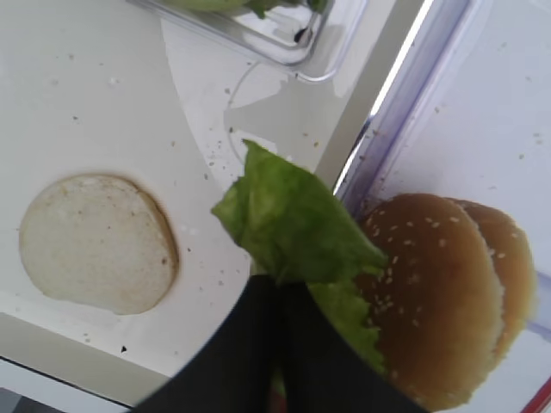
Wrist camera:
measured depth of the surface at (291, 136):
22 cm
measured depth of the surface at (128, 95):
22 cm
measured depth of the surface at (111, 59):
22 cm
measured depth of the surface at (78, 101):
23 cm
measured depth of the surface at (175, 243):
25 cm
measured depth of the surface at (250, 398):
7 cm
